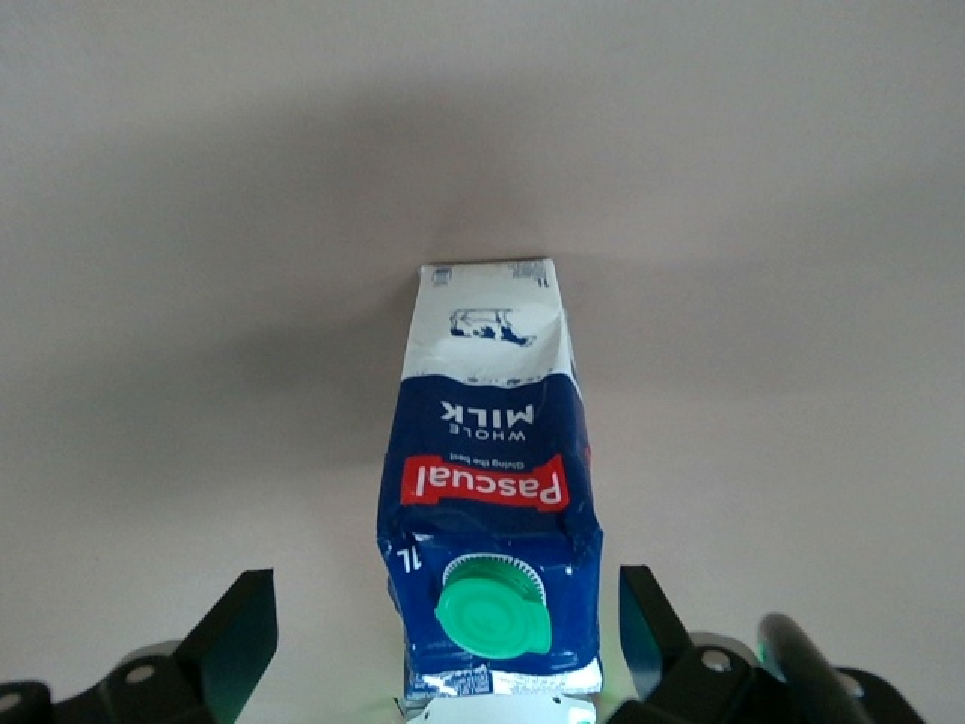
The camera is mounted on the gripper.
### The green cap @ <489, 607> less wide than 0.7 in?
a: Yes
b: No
b

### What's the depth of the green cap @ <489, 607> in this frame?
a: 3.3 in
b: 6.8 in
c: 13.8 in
b

